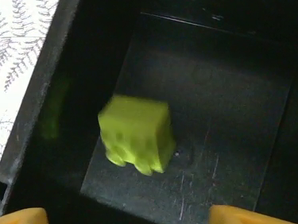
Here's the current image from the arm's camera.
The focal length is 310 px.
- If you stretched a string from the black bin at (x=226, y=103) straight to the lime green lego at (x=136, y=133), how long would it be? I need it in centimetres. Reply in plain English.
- That's roughly 6.2 centimeters.
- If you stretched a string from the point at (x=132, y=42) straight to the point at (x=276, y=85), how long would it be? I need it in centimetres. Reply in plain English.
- That's roughly 8.9 centimeters.
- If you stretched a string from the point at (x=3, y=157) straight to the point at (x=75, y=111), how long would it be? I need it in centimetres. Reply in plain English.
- That's roughly 4.2 centimeters.
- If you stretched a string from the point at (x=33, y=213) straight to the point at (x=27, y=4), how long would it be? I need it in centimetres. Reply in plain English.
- That's roughly 18.0 centimeters.
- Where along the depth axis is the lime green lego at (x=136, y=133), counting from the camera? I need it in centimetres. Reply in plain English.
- I'd estimate 15.1 centimeters.
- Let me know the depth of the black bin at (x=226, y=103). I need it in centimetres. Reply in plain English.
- It's 18.3 centimeters away.
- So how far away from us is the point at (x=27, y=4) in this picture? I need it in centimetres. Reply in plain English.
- Maybe 21.7 centimeters.
